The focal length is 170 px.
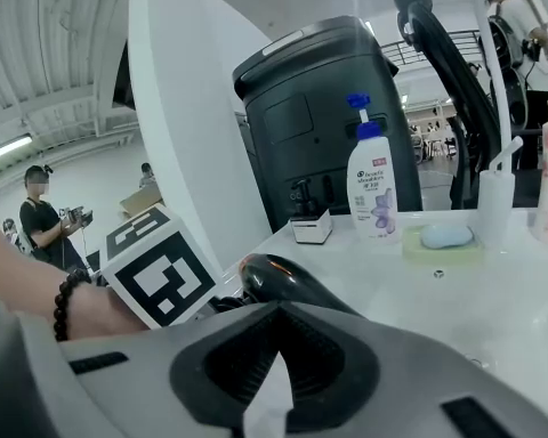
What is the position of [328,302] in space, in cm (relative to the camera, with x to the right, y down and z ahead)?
(6.1, 9.5, 17.9)

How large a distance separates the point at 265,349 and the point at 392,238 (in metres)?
0.29

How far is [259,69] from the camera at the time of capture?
0.45m

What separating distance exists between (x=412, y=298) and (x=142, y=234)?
30.3 cm

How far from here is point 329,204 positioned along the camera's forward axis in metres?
0.55

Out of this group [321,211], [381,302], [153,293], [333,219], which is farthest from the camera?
[333,219]

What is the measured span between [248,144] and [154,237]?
25.28 inches

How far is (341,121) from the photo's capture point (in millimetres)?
440

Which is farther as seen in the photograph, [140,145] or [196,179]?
[140,145]

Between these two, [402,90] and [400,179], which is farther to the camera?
[402,90]

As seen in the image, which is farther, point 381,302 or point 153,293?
point 381,302

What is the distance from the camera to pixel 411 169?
42.9 centimetres

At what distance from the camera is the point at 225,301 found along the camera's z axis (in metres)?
0.20

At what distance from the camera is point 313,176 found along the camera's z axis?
1.785 ft

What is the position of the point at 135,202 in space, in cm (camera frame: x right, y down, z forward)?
(-132.6, -16.0, 140.6)

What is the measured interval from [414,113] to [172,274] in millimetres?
6170

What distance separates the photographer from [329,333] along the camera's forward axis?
67 mm

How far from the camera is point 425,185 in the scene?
6.397 ft

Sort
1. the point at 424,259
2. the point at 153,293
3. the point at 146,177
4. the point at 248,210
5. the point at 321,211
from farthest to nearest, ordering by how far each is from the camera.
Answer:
the point at 146,177 → the point at 248,210 → the point at 321,211 → the point at 424,259 → the point at 153,293

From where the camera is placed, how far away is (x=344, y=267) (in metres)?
0.28

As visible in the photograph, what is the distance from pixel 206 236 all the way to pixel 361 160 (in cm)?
40.7

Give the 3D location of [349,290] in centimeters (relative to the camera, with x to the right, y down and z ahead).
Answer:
(11.2, 10.6, 23.2)

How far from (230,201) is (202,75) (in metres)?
0.42
